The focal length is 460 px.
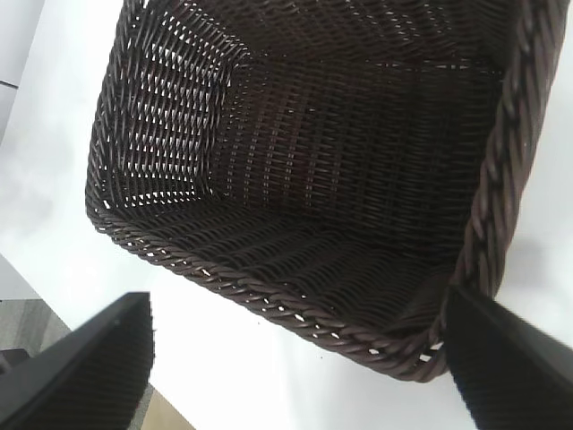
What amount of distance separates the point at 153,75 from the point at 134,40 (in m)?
0.028

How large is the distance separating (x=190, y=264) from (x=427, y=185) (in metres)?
0.149

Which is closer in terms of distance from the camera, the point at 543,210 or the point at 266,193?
the point at 543,210

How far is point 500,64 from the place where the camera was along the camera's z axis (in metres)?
0.266

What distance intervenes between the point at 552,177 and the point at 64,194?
0.515 meters

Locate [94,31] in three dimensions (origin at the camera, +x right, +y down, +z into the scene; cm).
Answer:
(-24.2, -21.5, 57.4)

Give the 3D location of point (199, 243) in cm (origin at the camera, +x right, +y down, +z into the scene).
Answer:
(-5.4, 2.3, 27.4)

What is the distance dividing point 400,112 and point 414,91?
0.051 ft

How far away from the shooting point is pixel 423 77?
0.296m

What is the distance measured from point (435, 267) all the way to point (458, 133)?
0.268 ft

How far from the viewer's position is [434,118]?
0.287 metres

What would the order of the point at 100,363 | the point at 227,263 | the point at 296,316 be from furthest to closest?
1. the point at 227,263
2. the point at 296,316
3. the point at 100,363

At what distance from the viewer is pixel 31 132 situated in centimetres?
63.6

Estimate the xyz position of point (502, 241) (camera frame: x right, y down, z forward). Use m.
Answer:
(0.067, 0.011, 0.145)

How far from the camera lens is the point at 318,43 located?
32.7 cm

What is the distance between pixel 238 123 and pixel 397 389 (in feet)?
0.765

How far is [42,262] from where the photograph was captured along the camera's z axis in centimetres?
56.2

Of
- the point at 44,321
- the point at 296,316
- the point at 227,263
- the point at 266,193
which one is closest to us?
the point at 296,316

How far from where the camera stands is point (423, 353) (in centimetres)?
16.3

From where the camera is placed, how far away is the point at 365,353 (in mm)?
172

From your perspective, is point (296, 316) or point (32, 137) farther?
point (32, 137)

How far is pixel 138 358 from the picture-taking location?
112 millimetres

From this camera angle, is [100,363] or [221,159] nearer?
[100,363]
